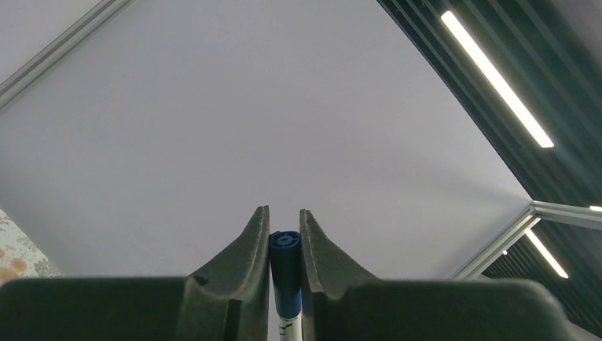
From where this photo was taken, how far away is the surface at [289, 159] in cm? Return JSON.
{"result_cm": 81.5}

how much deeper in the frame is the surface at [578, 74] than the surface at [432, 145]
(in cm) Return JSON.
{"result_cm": 125.3}

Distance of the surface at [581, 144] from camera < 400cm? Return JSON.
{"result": true}

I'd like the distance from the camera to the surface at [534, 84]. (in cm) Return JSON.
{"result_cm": 237.1}

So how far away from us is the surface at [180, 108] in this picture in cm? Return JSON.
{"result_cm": 78.6}

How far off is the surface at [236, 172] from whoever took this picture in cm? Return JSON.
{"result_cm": 80.3}

